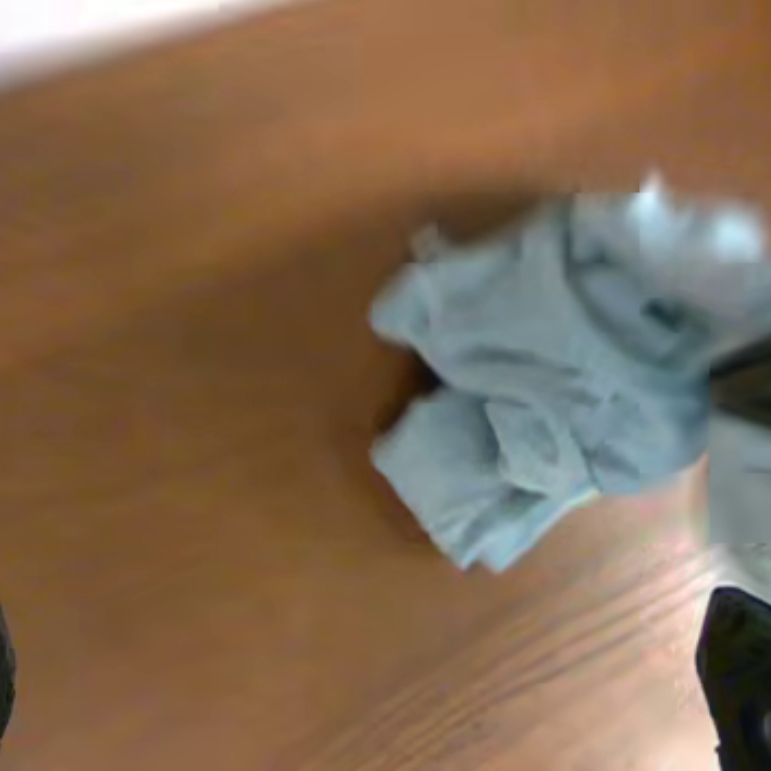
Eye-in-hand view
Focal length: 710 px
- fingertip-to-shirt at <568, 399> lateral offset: right by 3.9 in
